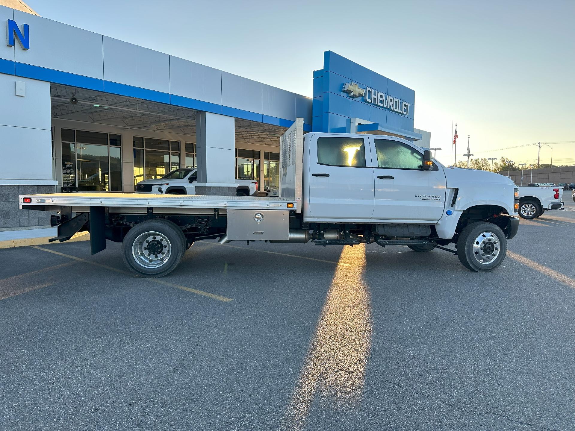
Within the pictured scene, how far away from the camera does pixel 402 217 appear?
6.98 meters

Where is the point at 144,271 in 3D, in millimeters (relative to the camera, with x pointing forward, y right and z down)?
(6398, -2351, 926)

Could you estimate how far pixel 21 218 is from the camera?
1096cm

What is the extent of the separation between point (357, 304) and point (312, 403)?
8.19 feet

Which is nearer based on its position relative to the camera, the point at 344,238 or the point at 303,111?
the point at 344,238

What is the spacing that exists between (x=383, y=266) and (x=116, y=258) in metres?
5.44

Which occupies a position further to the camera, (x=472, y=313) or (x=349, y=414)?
(x=472, y=313)

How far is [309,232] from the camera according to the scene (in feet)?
23.8

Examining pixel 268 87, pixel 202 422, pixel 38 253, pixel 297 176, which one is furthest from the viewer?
pixel 268 87

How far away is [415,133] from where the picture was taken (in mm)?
26594

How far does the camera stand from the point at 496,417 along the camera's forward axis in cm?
272

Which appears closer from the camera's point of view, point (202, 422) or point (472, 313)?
point (202, 422)

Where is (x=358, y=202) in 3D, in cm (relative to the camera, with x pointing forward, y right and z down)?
(684, 125, -23)

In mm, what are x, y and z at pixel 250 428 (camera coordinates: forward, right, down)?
(2568, -242, 1403)

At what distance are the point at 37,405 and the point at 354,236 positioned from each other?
5.58 metres

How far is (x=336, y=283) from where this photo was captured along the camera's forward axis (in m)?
6.34

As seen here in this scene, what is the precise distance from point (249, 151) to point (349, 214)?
2587 cm

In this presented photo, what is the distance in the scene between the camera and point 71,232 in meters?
6.56

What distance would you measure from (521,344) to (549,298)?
84.9 inches

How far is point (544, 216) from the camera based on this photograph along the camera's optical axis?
19359 mm

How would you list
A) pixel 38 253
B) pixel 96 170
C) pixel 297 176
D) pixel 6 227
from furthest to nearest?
1. pixel 96 170
2. pixel 6 227
3. pixel 38 253
4. pixel 297 176

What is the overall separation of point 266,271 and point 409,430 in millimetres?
4646

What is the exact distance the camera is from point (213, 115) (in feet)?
53.4
